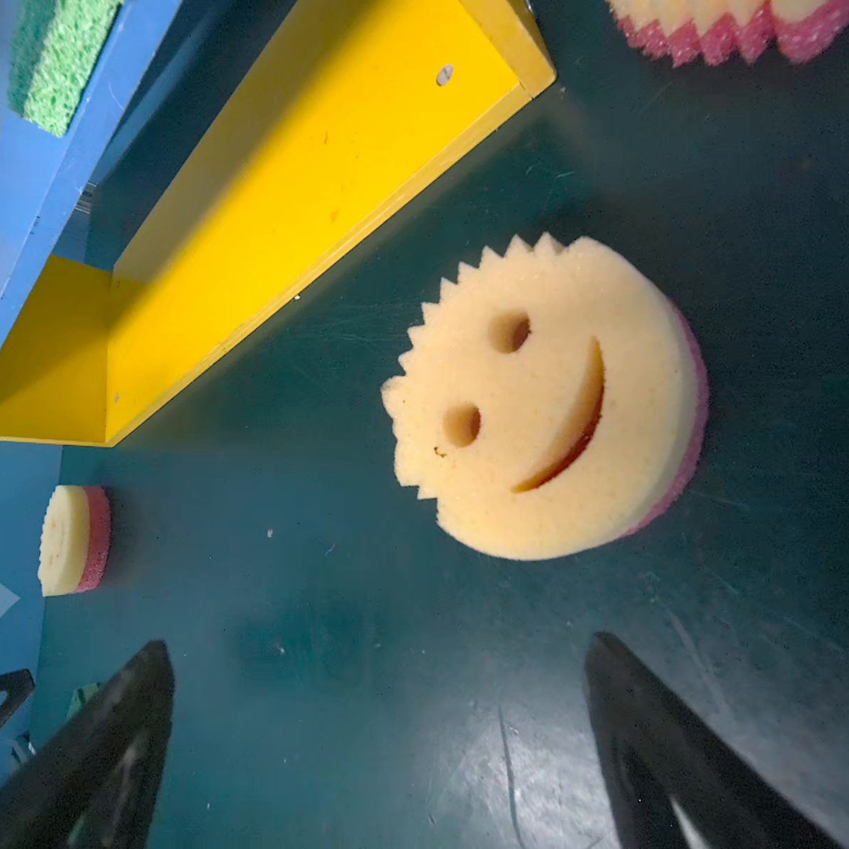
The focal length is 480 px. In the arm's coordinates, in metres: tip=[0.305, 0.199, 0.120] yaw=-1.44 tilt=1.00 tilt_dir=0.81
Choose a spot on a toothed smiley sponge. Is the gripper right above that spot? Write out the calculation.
Toothed smiley sponge: pixel (545, 405)
Spot straight below the gripper: (578, 593)
Offset right in the picture ≈ 0.012 m (measured in the arm's xy plane; from this camera angle, the point appears left of the landing spot)
Offset up in the picture ≈ 0.057 m
Picture right, in the arm's axes = (cos(yaw), sin(yaw)) = (cos(-1.44), sin(-1.44)) = (0.130, -0.991)
Picture up, in the arm's axes = (-sin(yaw), cos(yaw)) = (0.991, 0.130)
Move = offset right * picture right + offset up * picture up = 0.012 * (0.130, -0.991) + 0.057 * (0.991, 0.130) = (0.058, -0.004) m
Target = tip + move = (0.305, 0.199) + (0.058, -0.004) = (0.363, 0.195) m
Length of the move = sqrt(0.058^2 + (-0.004)^2) = 0.058 m
Lined up (within 0.02 m)? 0.058 >= 0.02, so no
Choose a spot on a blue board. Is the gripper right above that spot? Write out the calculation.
Blue board: pixel (31, 228)
Spot straight below the gripper: (578, 593)
Offset right in the picture ≈ -0.186 m
Offset up in the picture ≈ 0.152 m
Picture right, in the arm's axes = (cos(yaw), sin(yaw)) = (cos(-1.44), sin(-1.44)) = (0.130, -0.991)
Picture up, in the arm's axes = (-sin(yaw), cos(yaw)) = (0.991, 0.130)
Move = offset right * picture right + offset up * picture up = -0.186 * (0.130, -0.991) + 0.152 * (0.991, 0.130) = (0.126, 0.204) m
Target = tip + move = (0.305, 0.199) + (0.126, 0.204) = (0.431, 0.403) m
Length of the move = sqrt(0.126^2 + 0.204^2) = 0.240 m
Lined up (within 0.02 m)? 0.240 >= 0.02, so no
